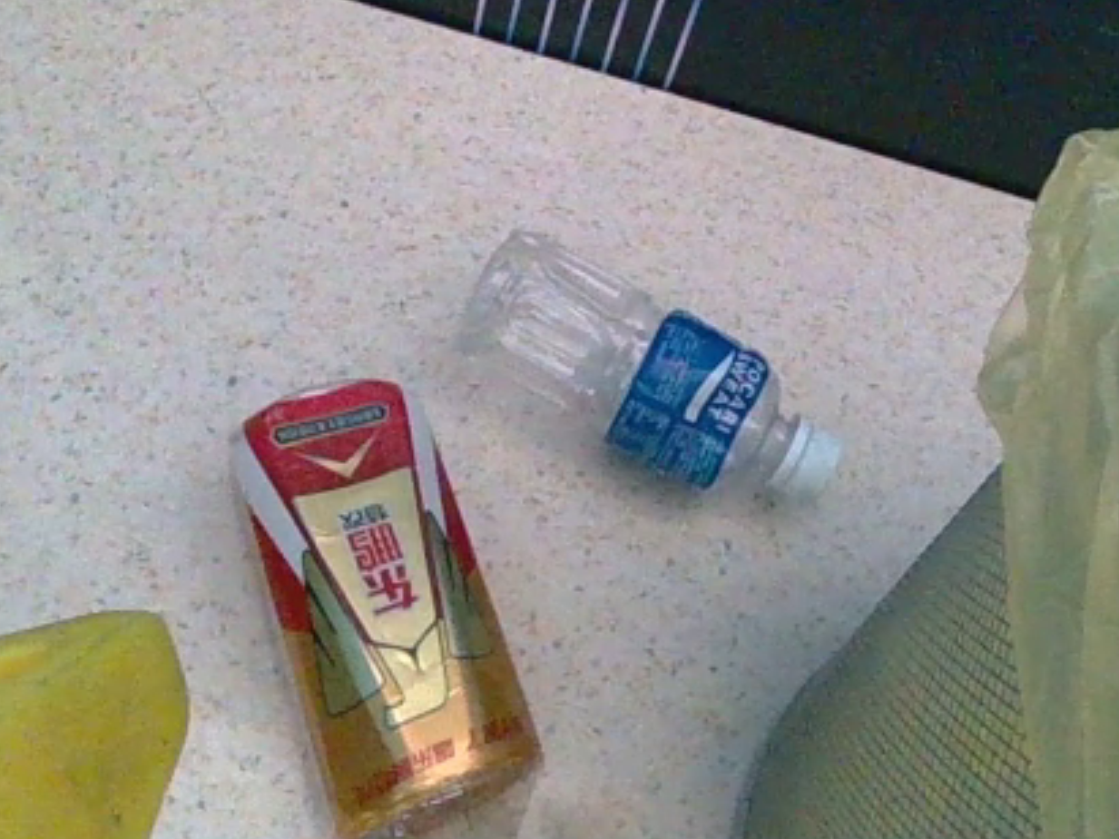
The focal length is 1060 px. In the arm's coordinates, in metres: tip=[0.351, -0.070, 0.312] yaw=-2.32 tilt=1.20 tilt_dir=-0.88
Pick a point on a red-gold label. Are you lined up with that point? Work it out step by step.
Red-gold label: at (398, 655)
Spot straight below the gripper: below the image
Gap right in the image ≈ -0.017 m
Gap up in the image ≈ 0.084 m
Image right, in the arm's axes = (cos(yaw), sin(yaw)) = (cos(-2.32), sin(-2.32)) = (-0.681, -0.732)
Image up, in the arm's axes = (-sin(yaw), cos(yaw)) = (0.732, -0.681)
Move = gap right × image right + gap up × image up = -0.017 × (-0.681, -0.732) + 0.084 × (0.732, -0.681) = (0.073, -0.045) m
New position = tip + move = (0.351, -0.070) + (0.073, -0.045) = (0.424, -0.115) m
Length of the move = √(0.073² + (-0.045)²) = 0.086 m
Lined up (within 0.02 m)? 0.086 ≥ 0.02, so no
